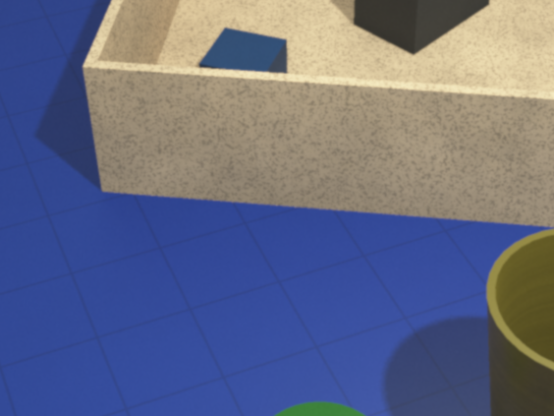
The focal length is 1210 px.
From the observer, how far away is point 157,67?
1.794 feet

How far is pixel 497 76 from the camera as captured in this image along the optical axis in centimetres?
65.9

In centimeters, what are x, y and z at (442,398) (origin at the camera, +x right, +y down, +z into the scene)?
(6.9, 7.9, 49.8)

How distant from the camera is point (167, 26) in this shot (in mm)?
693

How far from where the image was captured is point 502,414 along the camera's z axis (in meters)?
0.436

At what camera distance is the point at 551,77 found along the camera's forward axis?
2.157 feet

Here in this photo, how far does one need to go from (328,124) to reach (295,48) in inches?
5.58

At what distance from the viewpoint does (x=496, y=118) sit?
53.5 cm

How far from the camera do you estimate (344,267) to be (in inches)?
21.89

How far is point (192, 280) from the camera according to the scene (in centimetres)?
55.1

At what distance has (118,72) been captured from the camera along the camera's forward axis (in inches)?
21.55

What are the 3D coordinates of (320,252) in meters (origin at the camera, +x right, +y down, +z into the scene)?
(0.020, 0.021, 0.564)

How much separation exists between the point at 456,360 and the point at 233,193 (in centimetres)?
14.2

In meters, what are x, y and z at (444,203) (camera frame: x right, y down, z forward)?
(0.080, -0.002, 0.573)
